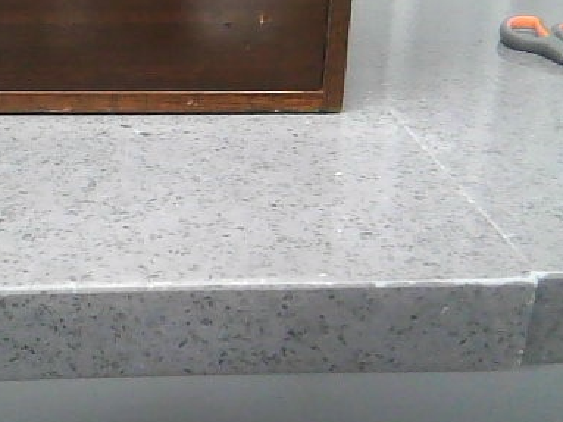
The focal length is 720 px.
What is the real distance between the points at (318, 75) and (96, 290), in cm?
21.2
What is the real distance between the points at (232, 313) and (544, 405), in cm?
15.1
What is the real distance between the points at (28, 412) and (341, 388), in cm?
13.0
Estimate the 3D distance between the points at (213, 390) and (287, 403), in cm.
3.2
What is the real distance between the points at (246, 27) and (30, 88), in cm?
12.7
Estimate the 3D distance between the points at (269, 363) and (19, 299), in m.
0.10
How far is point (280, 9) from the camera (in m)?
0.40
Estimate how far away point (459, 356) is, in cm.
27.1
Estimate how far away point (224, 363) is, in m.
0.27
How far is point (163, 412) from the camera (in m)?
0.30
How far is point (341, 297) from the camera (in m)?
0.26
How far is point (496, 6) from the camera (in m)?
0.88
